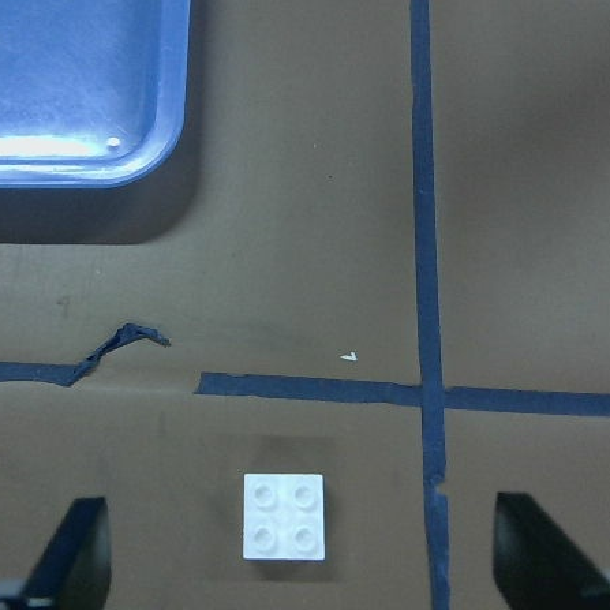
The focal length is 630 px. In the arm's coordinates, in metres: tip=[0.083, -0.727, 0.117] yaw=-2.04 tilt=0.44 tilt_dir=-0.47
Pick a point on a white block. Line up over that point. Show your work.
White block: pixel (283, 504)
Going straight down, the gripper lands at: (284, 514)
Error right in the picture ≈ 0.000 m
Error up in the picture ≈ 0.004 m
Picture right, in the arm's axes = (cos(yaw), sin(yaw)) = (cos(-2.04), sin(-2.04)) = (-0.452, -0.892)
Picture up, in the arm's axes = (-sin(yaw), cos(yaw)) = (0.892, -0.452)
Move = error right * picture right + error up * picture up = 0.000 * (-0.452, -0.892) + 0.004 * (0.892, -0.452) = (0.004, -0.002) m
Goal = tip + move = (0.083, -0.727) + (0.004, -0.002) = (0.087, -0.729) m
Distance to move = sqrt(0.004^2 + (-0.002)^2) = 0.004 m
Lined up before the move (within 0.02 m)? 0.004 < 0.02, so yes
